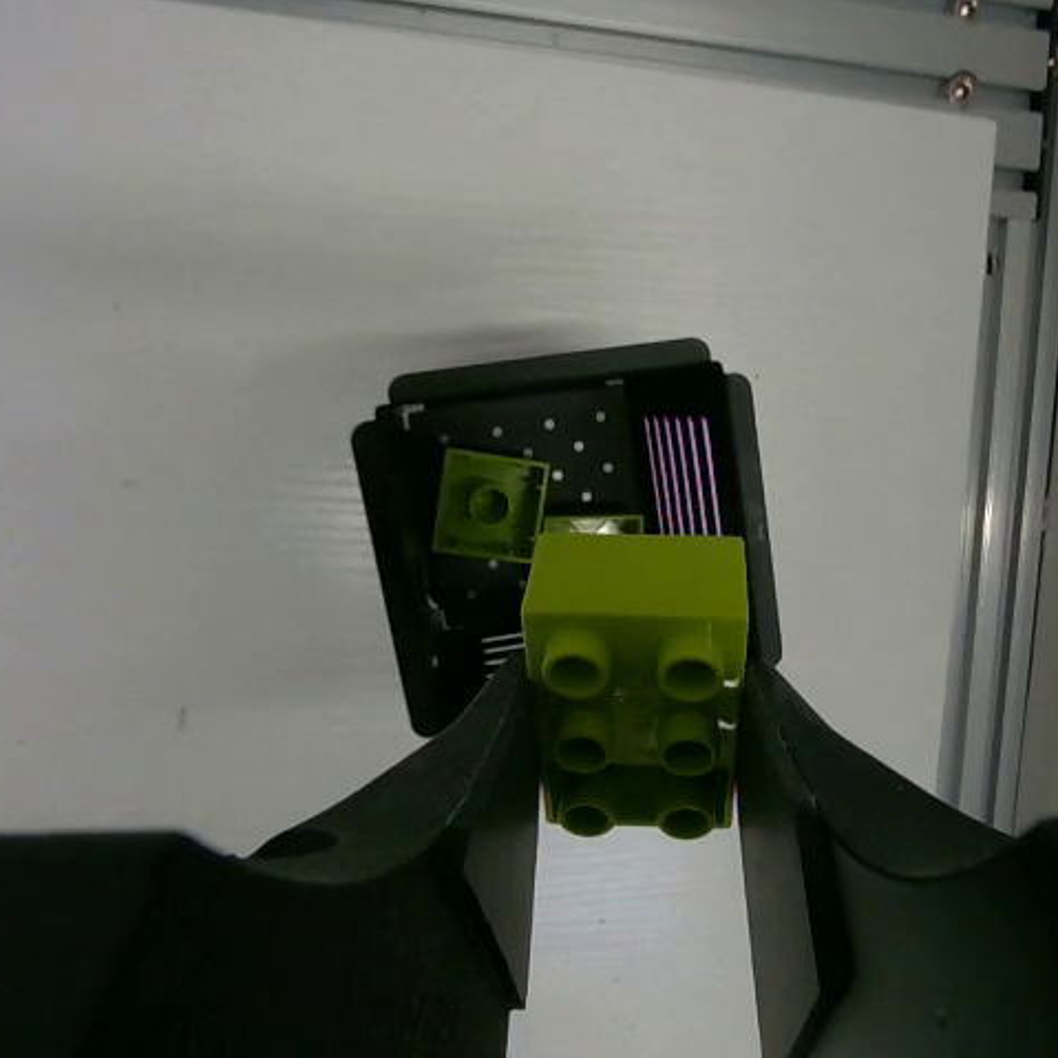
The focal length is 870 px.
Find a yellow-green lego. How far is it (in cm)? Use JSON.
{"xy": [632, 617], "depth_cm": 12.2}
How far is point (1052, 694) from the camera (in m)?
0.36
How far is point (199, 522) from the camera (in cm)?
26.7
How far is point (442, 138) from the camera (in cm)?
26.7
